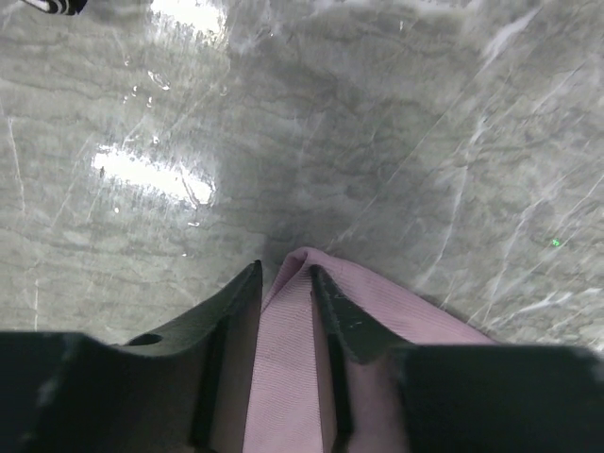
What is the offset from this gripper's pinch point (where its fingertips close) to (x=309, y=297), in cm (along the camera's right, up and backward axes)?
(1.0, -1.4, -2.0)

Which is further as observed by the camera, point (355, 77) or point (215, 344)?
point (355, 77)

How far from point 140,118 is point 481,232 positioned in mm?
148

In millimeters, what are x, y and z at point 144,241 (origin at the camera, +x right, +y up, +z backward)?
(-64, -5, -152)

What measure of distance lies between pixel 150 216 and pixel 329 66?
89 millimetres

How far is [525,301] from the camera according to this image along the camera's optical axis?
0.605 feet

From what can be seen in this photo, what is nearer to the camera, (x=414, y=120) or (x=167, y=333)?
(x=167, y=333)

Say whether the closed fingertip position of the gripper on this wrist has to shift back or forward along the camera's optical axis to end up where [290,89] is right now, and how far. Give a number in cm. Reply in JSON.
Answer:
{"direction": "back", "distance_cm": 1.8}

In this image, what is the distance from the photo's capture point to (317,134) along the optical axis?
5.46 inches

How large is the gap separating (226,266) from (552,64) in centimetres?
14.9

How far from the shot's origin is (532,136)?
146 millimetres

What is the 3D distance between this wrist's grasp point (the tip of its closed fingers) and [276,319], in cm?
3.5

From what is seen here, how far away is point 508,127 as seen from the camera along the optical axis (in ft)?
0.47

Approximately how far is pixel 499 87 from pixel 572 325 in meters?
0.14

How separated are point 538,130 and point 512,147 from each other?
11 mm

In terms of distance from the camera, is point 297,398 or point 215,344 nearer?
point 215,344

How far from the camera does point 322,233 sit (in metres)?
0.16

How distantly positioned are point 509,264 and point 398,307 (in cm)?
5.6

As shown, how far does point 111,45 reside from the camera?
0.394 ft

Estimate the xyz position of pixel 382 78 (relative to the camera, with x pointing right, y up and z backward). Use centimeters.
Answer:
(2.9, 5.4, -13.2)

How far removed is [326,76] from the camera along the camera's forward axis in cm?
13.0

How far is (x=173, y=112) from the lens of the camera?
5.16 inches

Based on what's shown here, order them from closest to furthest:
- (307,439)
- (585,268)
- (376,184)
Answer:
(376,184) → (585,268) → (307,439)

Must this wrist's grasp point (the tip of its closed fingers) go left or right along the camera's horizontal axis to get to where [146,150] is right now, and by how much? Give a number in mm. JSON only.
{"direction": "left", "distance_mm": 51}

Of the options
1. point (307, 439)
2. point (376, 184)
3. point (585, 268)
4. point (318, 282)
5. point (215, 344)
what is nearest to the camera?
point (215, 344)

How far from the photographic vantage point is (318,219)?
0.15 m

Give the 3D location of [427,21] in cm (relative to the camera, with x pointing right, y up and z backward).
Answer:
(4.3, 7.1, -12.5)
